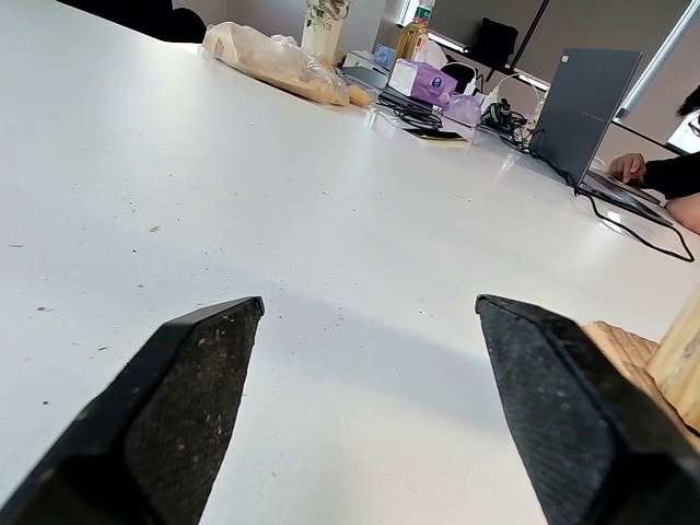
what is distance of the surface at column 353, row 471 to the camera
roughly 10.2 cm
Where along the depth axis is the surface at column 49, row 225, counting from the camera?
roughly 13.6 cm
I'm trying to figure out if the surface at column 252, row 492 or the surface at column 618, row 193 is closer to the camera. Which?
the surface at column 252, row 492
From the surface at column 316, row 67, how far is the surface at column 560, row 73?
roughly 69.4 cm
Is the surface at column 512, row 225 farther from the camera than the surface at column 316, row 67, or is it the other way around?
the surface at column 316, row 67
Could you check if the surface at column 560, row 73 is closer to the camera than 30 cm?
no
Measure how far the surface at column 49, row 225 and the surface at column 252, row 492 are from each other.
roughly 13.5 cm
